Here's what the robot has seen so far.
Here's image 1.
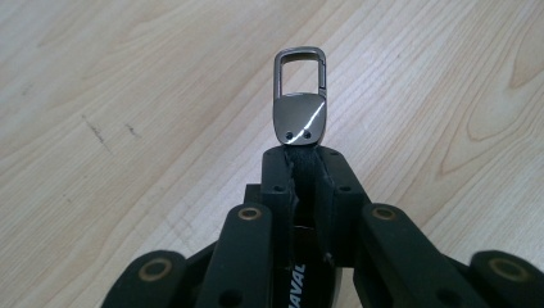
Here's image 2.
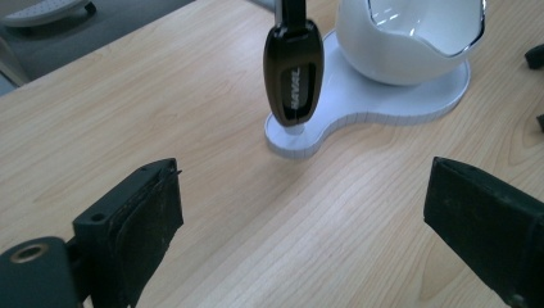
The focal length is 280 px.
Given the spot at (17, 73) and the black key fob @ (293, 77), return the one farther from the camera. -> spot at (17, 73)
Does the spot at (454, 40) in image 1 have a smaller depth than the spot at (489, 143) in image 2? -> yep
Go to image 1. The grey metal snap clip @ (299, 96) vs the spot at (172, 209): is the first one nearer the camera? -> yep
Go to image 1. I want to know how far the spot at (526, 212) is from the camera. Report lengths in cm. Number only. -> 15.1
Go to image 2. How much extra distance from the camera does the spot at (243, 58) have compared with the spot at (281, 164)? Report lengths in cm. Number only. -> 9.0
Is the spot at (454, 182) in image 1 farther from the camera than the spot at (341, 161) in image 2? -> nope
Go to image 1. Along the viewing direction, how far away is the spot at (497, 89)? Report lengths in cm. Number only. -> 16.9
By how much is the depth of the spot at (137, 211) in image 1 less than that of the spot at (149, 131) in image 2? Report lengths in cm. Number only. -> 11.8
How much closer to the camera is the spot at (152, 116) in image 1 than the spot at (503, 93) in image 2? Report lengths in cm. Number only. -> 10.0
